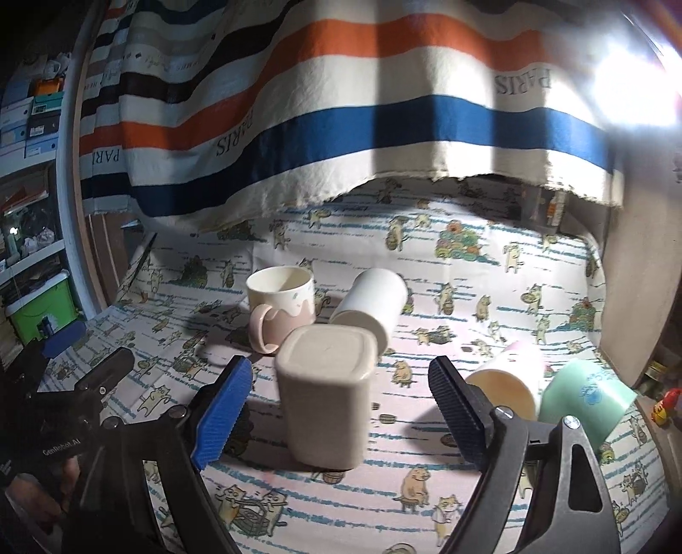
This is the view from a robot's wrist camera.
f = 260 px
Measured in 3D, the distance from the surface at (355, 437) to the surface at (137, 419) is 23.7 centimeters.
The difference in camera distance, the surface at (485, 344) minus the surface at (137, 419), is 13.5 centimeters.
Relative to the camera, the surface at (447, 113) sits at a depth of 24.7 centimeters.
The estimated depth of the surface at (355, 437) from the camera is 15.8 centimeters.
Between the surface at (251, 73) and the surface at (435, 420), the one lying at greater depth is the surface at (251, 73).
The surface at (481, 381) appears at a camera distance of 17.9 centimeters.
